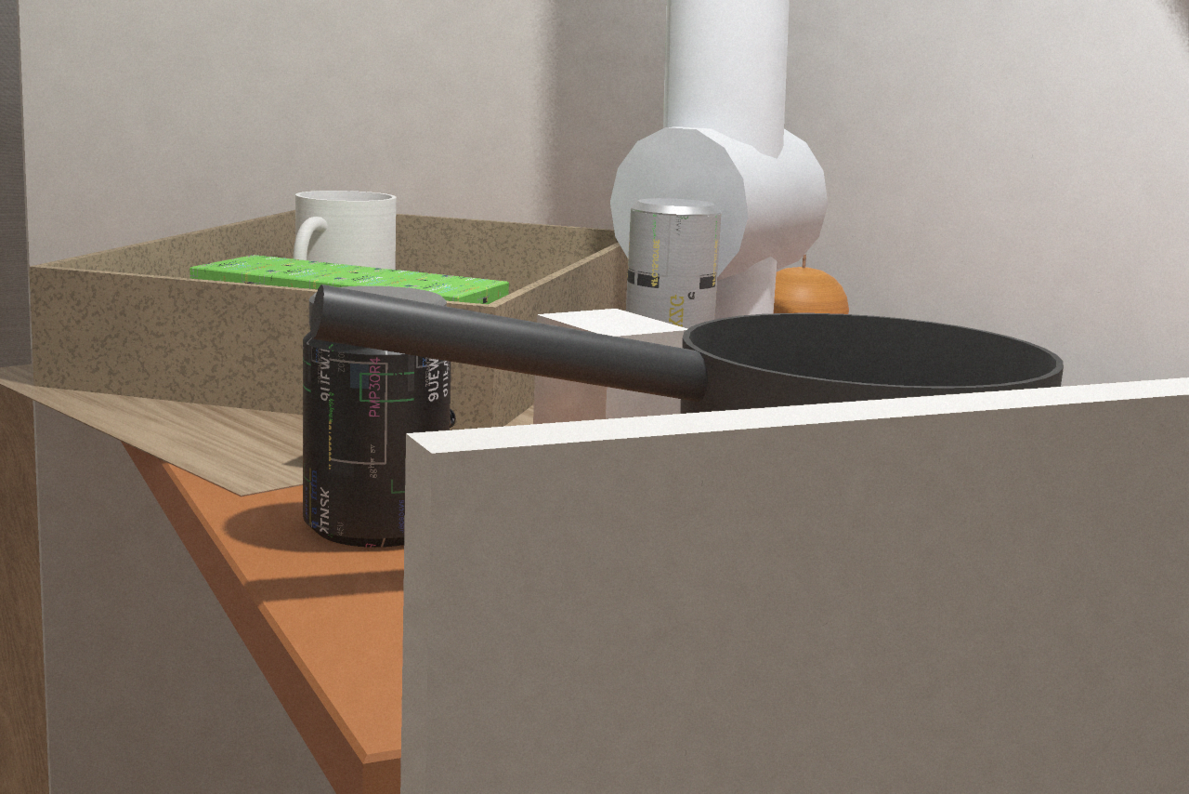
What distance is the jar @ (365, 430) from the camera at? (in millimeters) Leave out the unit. 664
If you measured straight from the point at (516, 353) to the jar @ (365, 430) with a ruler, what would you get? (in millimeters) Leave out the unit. 84
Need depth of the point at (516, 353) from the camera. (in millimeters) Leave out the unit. 627
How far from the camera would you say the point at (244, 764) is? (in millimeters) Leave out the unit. 1500
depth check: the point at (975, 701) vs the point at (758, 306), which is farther point at (758, 306)
